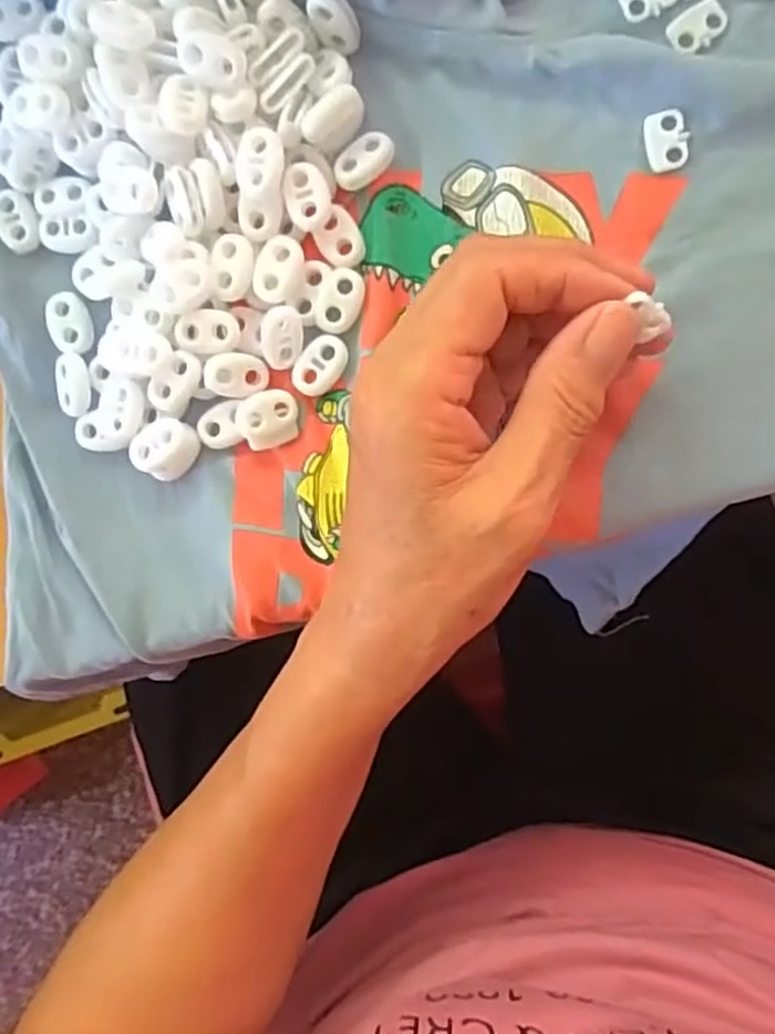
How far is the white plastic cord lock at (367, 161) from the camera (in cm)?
26.4
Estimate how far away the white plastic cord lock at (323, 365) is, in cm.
26.9
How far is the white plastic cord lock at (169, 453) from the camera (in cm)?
27.5
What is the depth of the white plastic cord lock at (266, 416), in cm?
27.1
